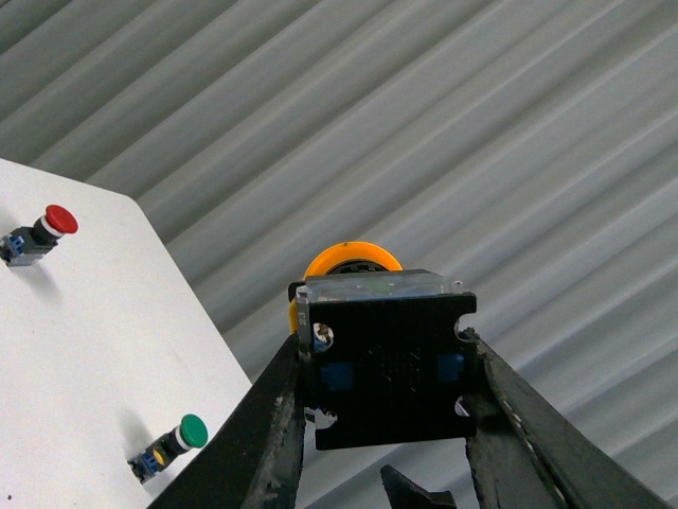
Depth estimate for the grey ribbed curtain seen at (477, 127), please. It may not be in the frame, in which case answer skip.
93.9 cm.

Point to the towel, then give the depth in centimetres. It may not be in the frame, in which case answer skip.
skip

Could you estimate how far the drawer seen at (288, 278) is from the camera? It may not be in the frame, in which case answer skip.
skip

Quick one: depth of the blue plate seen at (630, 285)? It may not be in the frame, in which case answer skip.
skip

